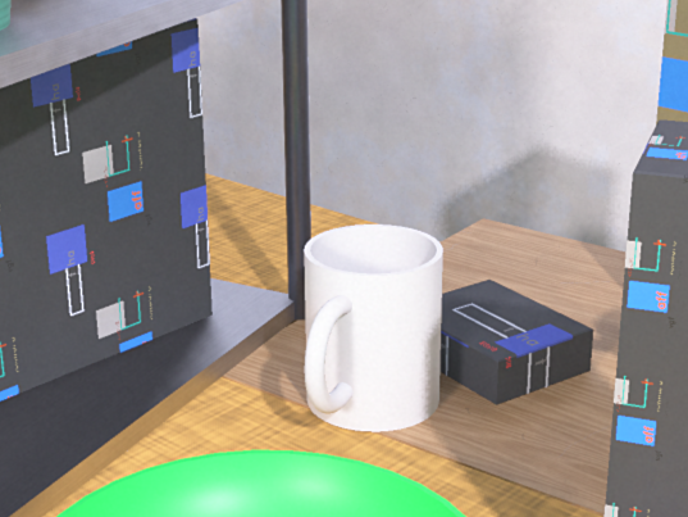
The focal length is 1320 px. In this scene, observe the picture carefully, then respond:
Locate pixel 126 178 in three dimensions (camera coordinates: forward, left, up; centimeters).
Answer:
(70.8, 11.7, 4.3)

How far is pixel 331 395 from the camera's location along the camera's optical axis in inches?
25.84

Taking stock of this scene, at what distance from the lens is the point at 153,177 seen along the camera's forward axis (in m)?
0.722

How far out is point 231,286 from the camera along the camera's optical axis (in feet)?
2.702

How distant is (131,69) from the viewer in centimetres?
69.2

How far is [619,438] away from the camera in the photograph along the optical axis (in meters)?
0.493

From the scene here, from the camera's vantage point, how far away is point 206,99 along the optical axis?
1.507 metres

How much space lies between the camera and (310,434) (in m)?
0.682

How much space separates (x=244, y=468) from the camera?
0.577 meters

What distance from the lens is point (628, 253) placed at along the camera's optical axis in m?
0.466
